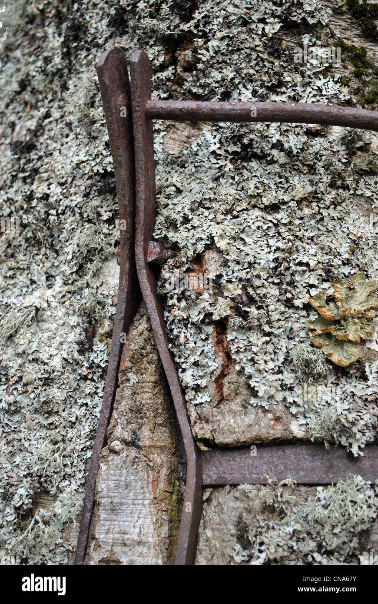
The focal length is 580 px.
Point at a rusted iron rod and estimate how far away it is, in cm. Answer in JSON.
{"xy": [129, 280], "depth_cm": 32.5}
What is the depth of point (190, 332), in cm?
31.7
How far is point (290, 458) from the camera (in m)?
0.299
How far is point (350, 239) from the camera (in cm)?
33.0
